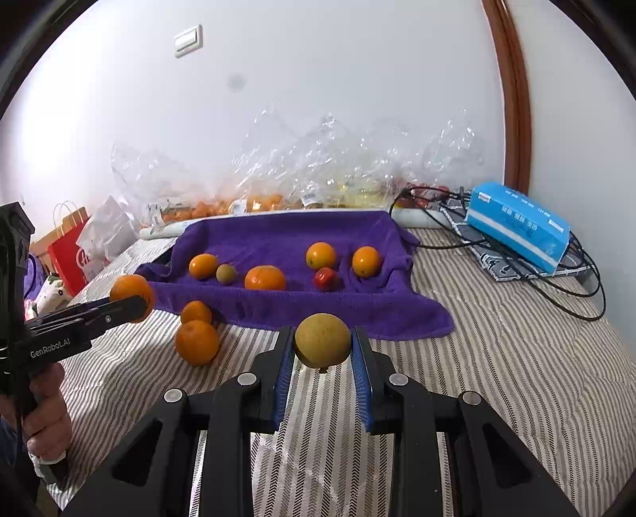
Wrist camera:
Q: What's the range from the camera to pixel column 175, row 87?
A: I'd estimate 42.2 cm.
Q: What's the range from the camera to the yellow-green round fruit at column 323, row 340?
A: I'd estimate 10.3 cm.
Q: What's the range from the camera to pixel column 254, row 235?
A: I'd estimate 39.3 cm.
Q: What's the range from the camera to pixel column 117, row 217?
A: I'd estimate 50.7 cm.
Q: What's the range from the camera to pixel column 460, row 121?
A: I'd estimate 37.5 cm.
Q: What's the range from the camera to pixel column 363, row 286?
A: I'd estimate 24.5 cm.
